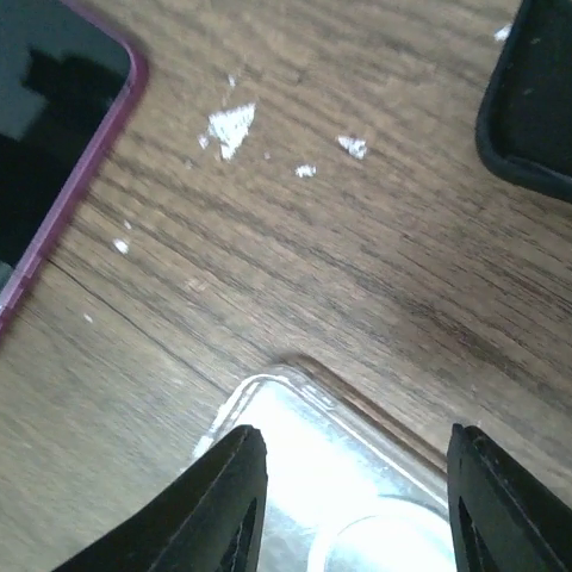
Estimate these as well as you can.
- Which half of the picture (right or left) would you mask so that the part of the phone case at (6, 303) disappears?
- left
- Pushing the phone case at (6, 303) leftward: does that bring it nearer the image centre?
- no
